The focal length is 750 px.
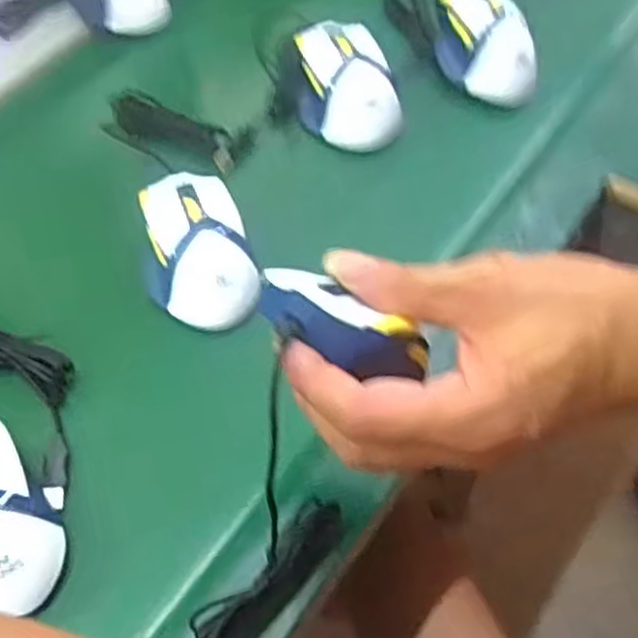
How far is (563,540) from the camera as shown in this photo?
1191 millimetres

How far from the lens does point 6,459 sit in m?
0.420

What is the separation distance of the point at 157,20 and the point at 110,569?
1.741 feet

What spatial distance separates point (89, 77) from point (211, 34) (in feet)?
0.400

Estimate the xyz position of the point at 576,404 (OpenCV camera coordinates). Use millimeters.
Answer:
(94, 32, 277)

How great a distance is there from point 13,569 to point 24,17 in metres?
0.570

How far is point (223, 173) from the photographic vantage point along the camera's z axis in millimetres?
602

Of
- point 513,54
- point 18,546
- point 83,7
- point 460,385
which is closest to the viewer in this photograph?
point 460,385

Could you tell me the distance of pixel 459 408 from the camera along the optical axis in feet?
0.876

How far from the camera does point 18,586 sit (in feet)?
1.245

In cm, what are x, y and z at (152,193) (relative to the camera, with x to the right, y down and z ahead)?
(-11.9, -8.8, 54.1)

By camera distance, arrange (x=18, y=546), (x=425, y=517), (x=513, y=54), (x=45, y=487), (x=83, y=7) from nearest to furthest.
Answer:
(x=18, y=546)
(x=45, y=487)
(x=513, y=54)
(x=83, y=7)
(x=425, y=517)

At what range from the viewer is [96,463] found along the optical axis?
45.0 cm

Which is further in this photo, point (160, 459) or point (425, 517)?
point (425, 517)

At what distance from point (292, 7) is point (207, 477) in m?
0.480

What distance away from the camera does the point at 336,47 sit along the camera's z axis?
0.635 metres

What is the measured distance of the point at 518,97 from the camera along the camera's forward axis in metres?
0.655

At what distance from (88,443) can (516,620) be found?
3.144 feet

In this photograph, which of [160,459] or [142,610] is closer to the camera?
[142,610]

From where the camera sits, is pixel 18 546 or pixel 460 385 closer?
pixel 460 385

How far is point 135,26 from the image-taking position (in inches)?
28.43

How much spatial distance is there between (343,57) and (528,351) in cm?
41.6

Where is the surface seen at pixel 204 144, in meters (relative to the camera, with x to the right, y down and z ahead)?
(-0.091, -0.136, 0.603)
